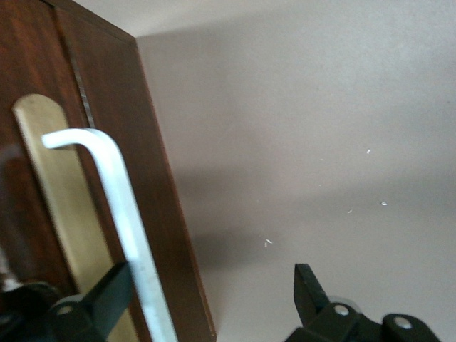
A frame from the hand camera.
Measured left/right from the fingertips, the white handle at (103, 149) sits 0.051 meters to the left.
